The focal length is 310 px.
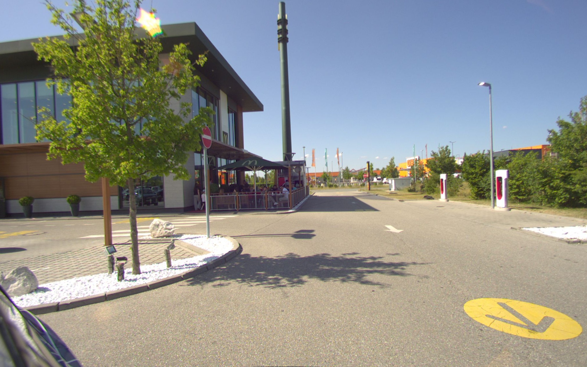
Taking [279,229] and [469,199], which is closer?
[279,229]

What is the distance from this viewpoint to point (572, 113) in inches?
684

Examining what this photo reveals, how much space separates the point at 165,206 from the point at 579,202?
20422 mm

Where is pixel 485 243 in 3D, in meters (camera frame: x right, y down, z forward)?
(4.49, 1.35, 6.98)

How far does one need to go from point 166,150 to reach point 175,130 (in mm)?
608

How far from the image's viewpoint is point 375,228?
9402mm

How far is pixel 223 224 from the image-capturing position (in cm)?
1171

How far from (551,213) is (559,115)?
10170 millimetres

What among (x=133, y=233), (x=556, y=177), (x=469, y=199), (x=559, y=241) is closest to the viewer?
(x=559, y=241)

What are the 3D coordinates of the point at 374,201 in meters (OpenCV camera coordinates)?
(6.58, 1.43, 23.50)

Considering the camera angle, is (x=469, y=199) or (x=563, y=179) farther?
(x=469, y=199)

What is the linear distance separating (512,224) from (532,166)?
307 inches

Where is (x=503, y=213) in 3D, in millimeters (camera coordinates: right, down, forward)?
(9144, 1277, 13017)

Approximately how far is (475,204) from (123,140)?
18.0 meters

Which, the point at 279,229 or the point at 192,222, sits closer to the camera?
the point at 279,229

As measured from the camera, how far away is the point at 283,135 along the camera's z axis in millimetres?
32029

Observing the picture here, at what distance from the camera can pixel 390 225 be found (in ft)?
32.8

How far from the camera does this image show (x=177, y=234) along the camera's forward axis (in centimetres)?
934

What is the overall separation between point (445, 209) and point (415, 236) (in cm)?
927

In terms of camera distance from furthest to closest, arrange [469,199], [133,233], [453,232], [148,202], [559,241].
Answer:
[148,202] > [469,199] > [133,233] > [453,232] > [559,241]

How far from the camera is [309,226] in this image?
10.1 metres

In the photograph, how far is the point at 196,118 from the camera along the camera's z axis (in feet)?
17.4

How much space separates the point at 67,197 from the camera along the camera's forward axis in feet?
58.1
